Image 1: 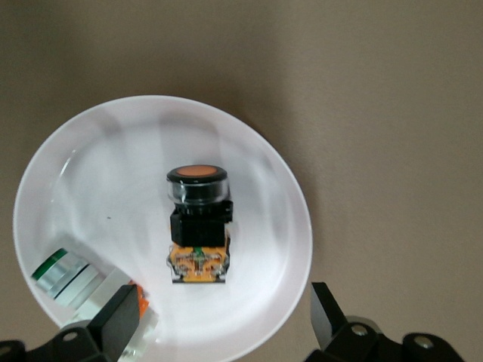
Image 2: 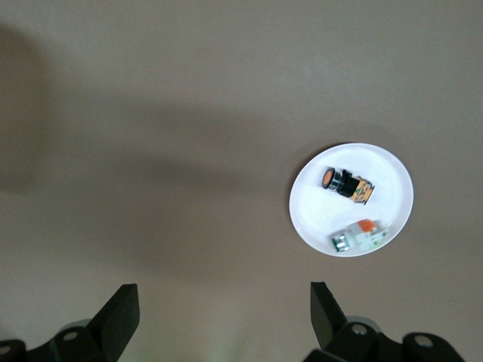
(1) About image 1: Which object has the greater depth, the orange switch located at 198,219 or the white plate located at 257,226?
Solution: white plate
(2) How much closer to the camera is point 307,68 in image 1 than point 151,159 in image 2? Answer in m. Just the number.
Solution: 0.288
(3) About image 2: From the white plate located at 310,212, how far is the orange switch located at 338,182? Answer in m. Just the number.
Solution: 0.072
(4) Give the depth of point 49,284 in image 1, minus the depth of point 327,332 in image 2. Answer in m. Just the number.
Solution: 0.058
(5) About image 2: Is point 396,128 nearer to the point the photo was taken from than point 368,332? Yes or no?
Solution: no
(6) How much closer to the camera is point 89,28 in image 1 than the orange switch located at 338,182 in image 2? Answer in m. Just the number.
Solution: 0.250
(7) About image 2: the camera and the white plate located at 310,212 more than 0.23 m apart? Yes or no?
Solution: yes
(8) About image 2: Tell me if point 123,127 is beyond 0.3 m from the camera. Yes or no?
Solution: yes
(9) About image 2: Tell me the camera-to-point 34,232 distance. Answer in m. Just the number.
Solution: 0.514
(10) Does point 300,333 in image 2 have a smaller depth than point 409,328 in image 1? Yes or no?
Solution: no
